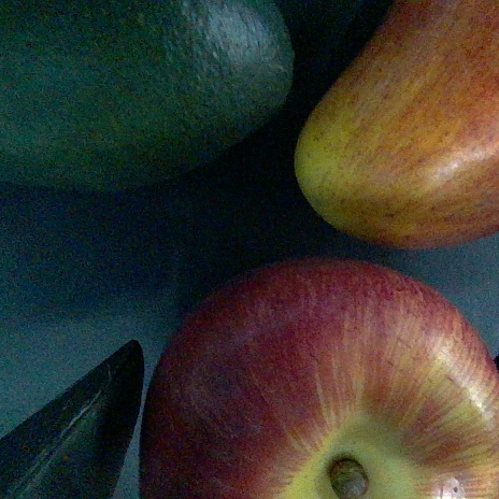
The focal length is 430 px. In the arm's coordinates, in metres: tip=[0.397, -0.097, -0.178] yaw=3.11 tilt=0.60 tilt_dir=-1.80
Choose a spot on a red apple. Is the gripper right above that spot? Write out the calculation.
Red apple: at (316, 367)
Spot straight below the gripper: (317, 359)
Error right in the picture ≈ -0.007 m
Error up in the picture ≈ 0.004 m
Picture right, in the arm's axes = (cos(yaw), sin(yaw)) = (cos(3.11), sin(3.11)) = (-1.000, 0.032)
Picture up, in the arm's axes = (-sin(yaw), cos(yaw)) = (-0.032, -1.000)
Move = error right · picture right + error up · picture up = -0.007 · (-1.000, 0.032) + 0.004 · (-0.032, -1.000) = (0.007, -0.004) m
Goal = tip + move = (0.397, -0.097) + (0.007, -0.004) = (0.404, -0.101) m
Distance to move = √(0.007² + (-0.004)²) = 0.008 m
Lined up (within 0.02 m)? 0.008 < 0.02, so yes
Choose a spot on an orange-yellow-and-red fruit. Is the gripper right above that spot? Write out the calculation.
Orange-yellow-and-red fruit: at (479, 118)
Spot straight below the gripper: (317, 359)
Error right in the picture ≈ 0.025 m
Error up in the picture ≈ 0.050 m
Picture right, in the arm's axes = (cos(yaw), sin(yaw)) = (cos(3.11), sin(3.11)) = (-1.000, 0.032)
Picture up, in the arm's axes = (-sin(yaw), cos(yaw)) = (-0.032, -1.000)
Move = error right · picture right + error up · picture up = 0.025 · (-1.000, 0.032) + 0.050 · (-0.032, -1.000) = (-0.027, -0.049) m
Goal = tip + move = (0.397, -0.097) + (-0.027, -0.049) = (0.370, -0.146) m
Distance to move = √((-0.027)² + (-0.049)²) = 0.056 m
Lined up (within 0.02 m)? 0.056 ≥ 0.02, so no
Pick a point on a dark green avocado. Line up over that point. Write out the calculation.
Dark green avocado: at (101, 86)
Spot straight below the gripper: (317, 359)
Error right in the picture ≈ -0.046 m
Error up in the picture ≈ 0.054 m
Picture right, in the arm's axes = (cos(yaw), sin(yaw)) = (cos(3.11), sin(3.11)) = (-1.000, 0.032)
Picture up, in the arm's axes = (-sin(yaw), cos(yaw)) = (-0.032, -1.000)
Move = error right · picture right + error up · picture up = -0.046 · (-1.000, 0.032) + 0.054 · (-0.032, -1.000) = (0.044, -0.055) m
Goal = tip + move = (0.397, -0.097) + (0.044, -0.055) = (0.441, -0.152) m
Distance to move = √(0.044² + (-0.055)²) = 0.070 m
Already lined up (within 0.02 m)? 0.070 ≥ 0.02, so no
